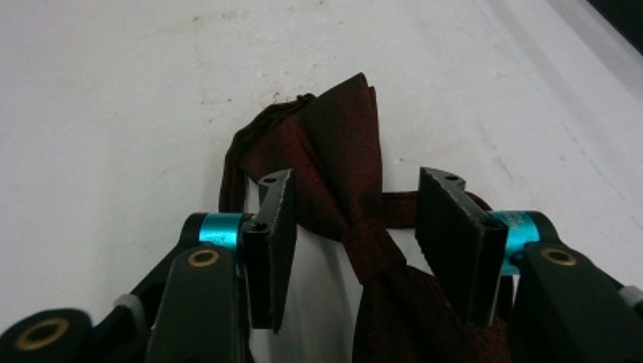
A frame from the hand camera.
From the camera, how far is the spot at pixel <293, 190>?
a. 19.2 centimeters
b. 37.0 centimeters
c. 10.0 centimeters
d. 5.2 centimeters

c.

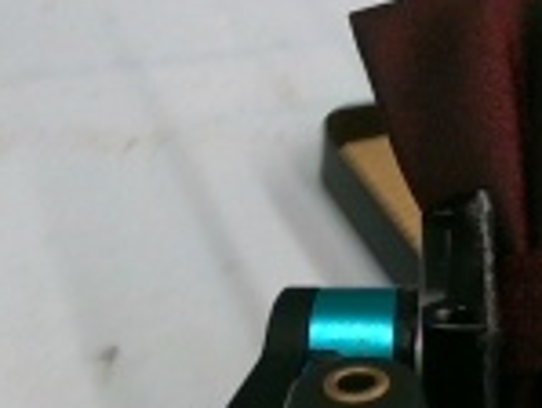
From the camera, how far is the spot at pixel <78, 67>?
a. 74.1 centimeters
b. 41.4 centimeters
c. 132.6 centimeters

b.

